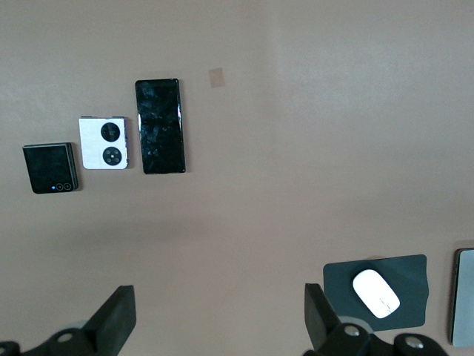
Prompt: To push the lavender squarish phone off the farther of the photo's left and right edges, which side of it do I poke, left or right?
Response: left

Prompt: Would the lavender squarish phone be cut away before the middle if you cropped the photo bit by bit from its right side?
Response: no

